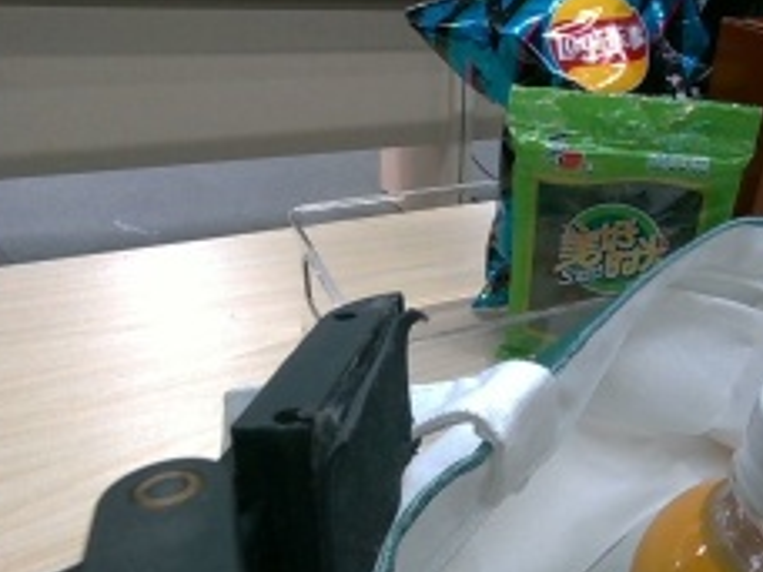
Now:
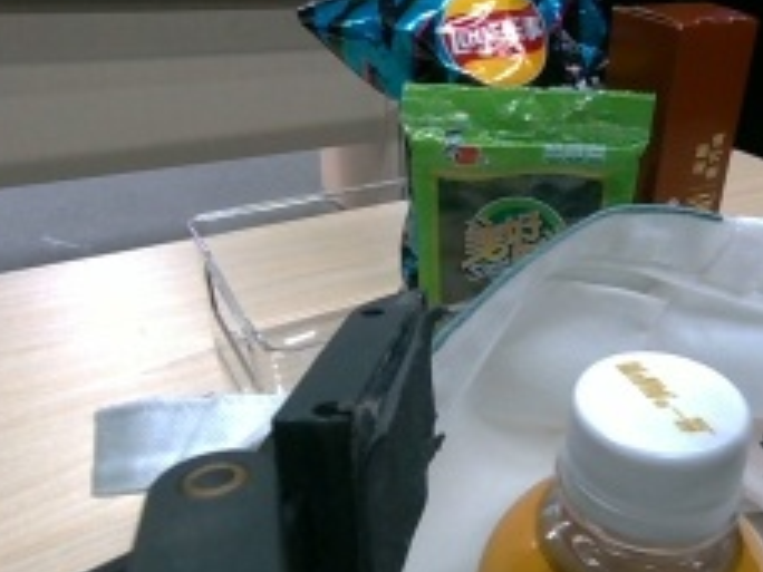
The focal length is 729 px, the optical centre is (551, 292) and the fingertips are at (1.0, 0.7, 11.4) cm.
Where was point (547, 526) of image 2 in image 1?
[718, 529]
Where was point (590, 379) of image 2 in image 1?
out of view
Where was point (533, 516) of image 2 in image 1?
[699, 519]
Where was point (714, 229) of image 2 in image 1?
out of view
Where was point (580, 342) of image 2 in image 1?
[683, 352]
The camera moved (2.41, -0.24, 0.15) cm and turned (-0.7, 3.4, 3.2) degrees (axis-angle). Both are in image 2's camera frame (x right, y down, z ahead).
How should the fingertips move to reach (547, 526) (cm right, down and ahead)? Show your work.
In image 1: (718, 529)
Lens distortion: small
With the camera's turn undone = (718, 529) rotated by (0.7, -3.4, -3.2) degrees = (685, 508)
Disparity in x = 685 - 547 = 138 px
Pixels from centre = 685 - 551 = 134 px
Depth = (focal length * move right - pixels from centre * move ahead) / disparity = (729 * 2.41 - 134 * 0.15) / 138 = (1756.89 - 20.1) / 138 = 1736.79 / 138 = 12.6 cm
Right of the camera = (x - centre x) * depth / focal length = (547 - 551) * 12.6 / 729 = -0.1 cm
Down from the camera = (y - centre y) * depth / focal length = (526 - 292) * 12.6 / 729 = 4.0 cm
From the fingertips = (right, down, depth) - fingertips = (-0.1, 4.0, 12.6) - (1.0, 0.7, 11.4) = (-1.1, 3.3, 1.2) cm
Between the fingers? no
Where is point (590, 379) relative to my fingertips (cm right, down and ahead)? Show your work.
In image 1: out of view, so can't triangulate
Depth: about 12.5 cm
Right of the camera = (x - centre x) * depth / focal length = (590 - 551) * 12.5 / 729 = 0.7 cm
Down from the camera = (y - centre y) * depth / focal length = (379 - 292) * 12.5 / 729 = 1.5 cm
From the fingertips = (right, down, depth) - fingertips = (0.7, 1.5, 12.5) - (1.0, 0.7, 11.4) = (-0.3, 0.8, 1.1) cm
Between the fingers? maybe
